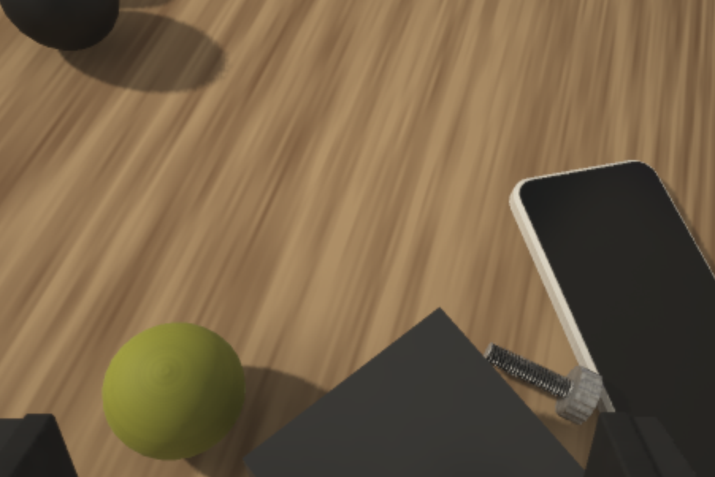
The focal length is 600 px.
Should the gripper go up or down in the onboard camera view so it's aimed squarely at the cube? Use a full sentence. In this camera frame, the fingers aim at the cube once they move down.
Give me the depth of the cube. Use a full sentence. The range from the camera to the cube is 139 millimeters.
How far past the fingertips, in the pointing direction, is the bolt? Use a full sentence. Along the gripper's pointing direction, the bolt lies ahead of the fingertips by 81 millimeters.
